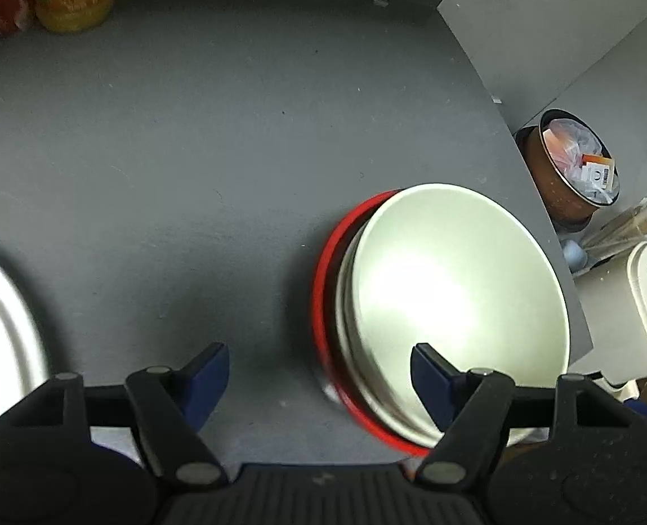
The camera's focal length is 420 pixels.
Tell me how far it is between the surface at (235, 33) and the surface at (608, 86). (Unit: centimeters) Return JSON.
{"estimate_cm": 86}
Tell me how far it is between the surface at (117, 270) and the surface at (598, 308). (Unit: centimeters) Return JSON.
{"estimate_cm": 61}
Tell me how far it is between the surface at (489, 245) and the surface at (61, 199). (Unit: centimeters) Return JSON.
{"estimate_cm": 29}
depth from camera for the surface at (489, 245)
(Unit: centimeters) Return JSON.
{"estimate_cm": 25}
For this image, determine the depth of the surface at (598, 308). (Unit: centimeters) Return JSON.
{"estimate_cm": 52}
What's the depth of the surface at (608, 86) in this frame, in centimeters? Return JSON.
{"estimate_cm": 74}
